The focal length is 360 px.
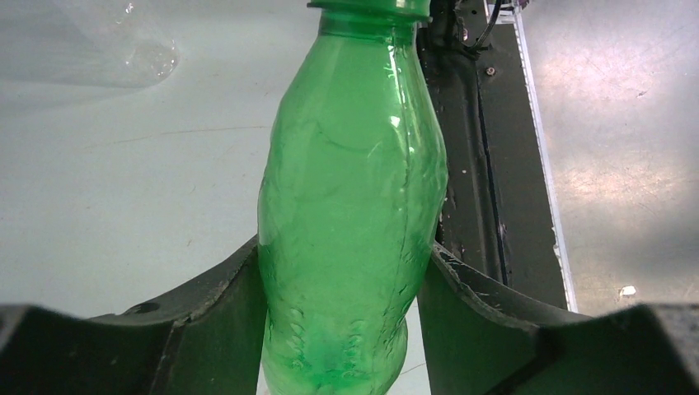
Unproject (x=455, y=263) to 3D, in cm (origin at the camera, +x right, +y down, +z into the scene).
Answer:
(3.2, 2.0, 10.9)

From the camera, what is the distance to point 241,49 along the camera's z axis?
0.405 metres

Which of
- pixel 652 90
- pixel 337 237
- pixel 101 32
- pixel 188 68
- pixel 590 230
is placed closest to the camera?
pixel 337 237

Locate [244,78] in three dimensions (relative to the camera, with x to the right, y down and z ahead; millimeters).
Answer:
(-120, -134, 395)

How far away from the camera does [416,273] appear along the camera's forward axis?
109mm

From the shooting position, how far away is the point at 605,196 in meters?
0.380

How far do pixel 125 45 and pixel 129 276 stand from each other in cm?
25.7

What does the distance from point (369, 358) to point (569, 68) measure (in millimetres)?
453

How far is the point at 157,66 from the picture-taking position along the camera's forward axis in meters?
0.391

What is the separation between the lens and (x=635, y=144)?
40.1 cm

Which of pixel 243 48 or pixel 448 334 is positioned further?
pixel 243 48

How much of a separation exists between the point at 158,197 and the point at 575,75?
490 millimetres

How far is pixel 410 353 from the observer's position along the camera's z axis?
32.8 cm

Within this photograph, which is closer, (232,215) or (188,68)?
(232,215)

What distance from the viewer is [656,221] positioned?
0.376 meters

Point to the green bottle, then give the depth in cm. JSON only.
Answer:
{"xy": [354, 164], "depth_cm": 8.7}

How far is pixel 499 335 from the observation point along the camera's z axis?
0.213 feet

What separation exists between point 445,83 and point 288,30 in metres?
0.195
